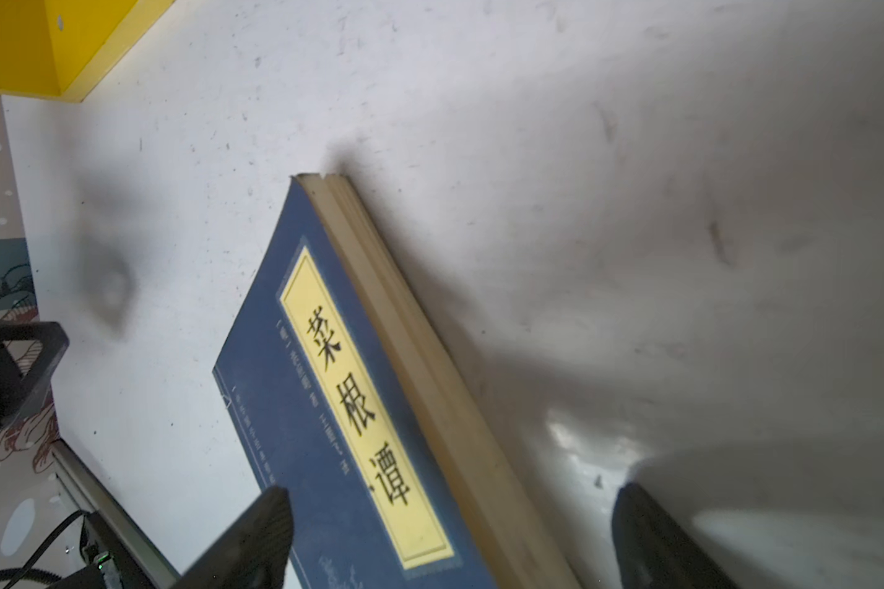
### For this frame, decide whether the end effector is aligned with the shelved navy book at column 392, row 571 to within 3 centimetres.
no

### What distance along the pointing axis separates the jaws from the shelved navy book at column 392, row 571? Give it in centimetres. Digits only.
1.3

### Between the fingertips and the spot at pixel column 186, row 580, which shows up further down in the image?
the spot at pixel column 186, row 580

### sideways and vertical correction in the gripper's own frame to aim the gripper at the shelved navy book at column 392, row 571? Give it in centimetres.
1.8 to the left and 4.8 down

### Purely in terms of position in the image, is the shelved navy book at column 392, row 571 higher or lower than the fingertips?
lower

